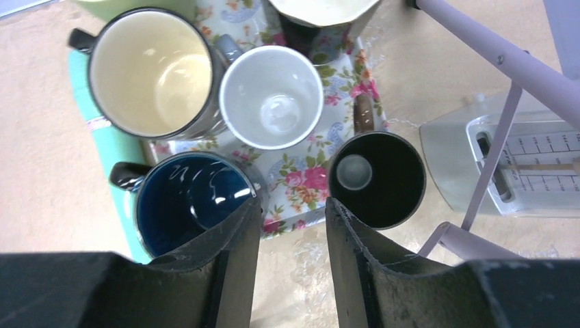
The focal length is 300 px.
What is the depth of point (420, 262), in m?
0.071
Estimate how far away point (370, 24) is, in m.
0.282
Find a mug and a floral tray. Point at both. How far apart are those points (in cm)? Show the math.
Mug: pixel (194, 188), depth ≈ 28.1 cm
Floral tray: pixel (293, 167), depth ≈ 28.6 cm
Difference in the image plane ≈ 9.5 cm
Depth difference = 28.6 - 28.1 = 0.5 cm
Total distance = √(difference in the image plane² + depth difference²) = √(9.5² + 0.5²) = 9.5 cm
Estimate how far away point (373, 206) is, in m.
0.243
